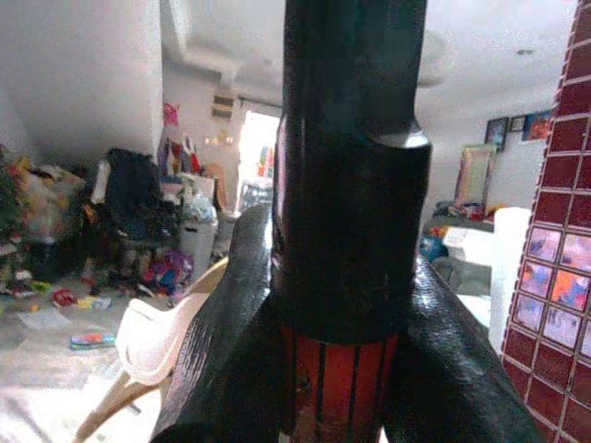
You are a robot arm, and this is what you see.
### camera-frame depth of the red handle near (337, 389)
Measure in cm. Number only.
6.1

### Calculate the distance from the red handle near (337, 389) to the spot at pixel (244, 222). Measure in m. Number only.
0.040

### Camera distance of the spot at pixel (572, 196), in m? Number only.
0.503

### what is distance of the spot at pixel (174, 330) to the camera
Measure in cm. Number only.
84.9

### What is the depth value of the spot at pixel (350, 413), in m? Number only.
0.063

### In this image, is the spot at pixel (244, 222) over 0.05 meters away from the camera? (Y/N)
Y

